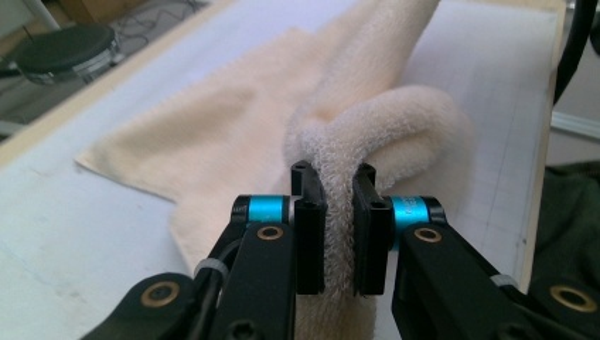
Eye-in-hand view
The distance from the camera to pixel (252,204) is 3.4 inches.
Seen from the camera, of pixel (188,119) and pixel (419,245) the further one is pixel (188,119).
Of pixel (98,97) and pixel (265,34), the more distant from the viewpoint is pixel (265,34).
